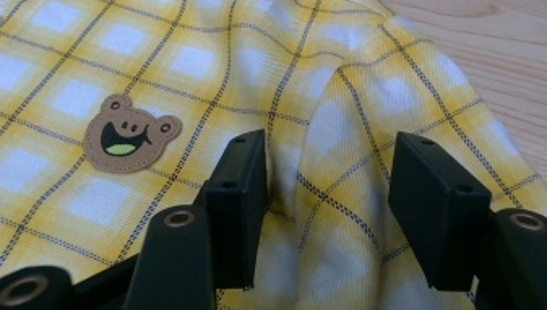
Q: The surface at (531, 34) from the surface at (515, 81), distance?
A: 2.8 centimeters
Q: What's the depth to the surface at (75, 177)?
A: 11.8 centimeters
Q: Determine whether the surface at (515, 81) or the surface at (0, 5) is closer to the camera.
A: the surface at (515, 81)
Q: If I'm looking through this camera, how far away is the surface at (38, 64)?
A: 13.7 centimeters
Q: From where the camera is, is the surface at (531, 34) the more distant one compared to the surface at (94, 189)? (yes/no)
A: yes
Q: How far does the surface at (229, 98) sit from the surface at (75, 177)?
A: 5.7 centimeters
Q: depth from camera for the surface at (229, 98)
A: 12.8 centimeters
Q: What distance separates the surface at (94, 189) from the surface at (0, 5)?
A: 9.5 centimeters
